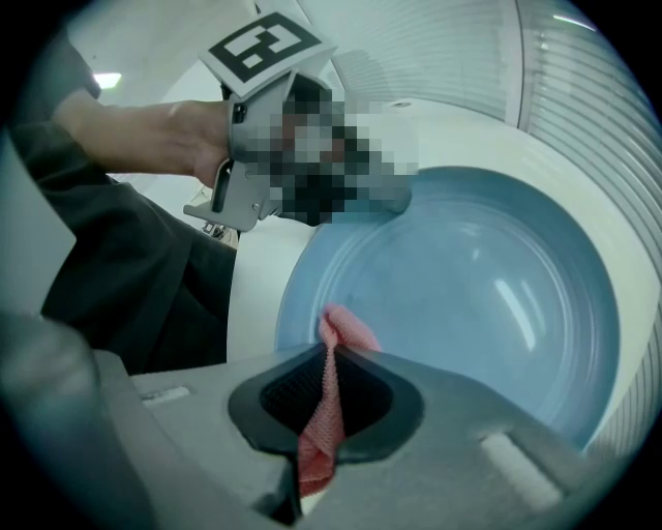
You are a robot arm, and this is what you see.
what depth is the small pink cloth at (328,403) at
9.0 centimetres

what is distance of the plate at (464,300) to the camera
9.0 centimetres

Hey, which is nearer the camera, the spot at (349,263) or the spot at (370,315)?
The spot at (370,315)

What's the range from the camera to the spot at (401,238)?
13.0 centimetres

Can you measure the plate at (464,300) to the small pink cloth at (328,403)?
12.1 centimetres

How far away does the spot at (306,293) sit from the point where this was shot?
12.3 centimetres

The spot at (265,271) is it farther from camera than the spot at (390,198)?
Yes

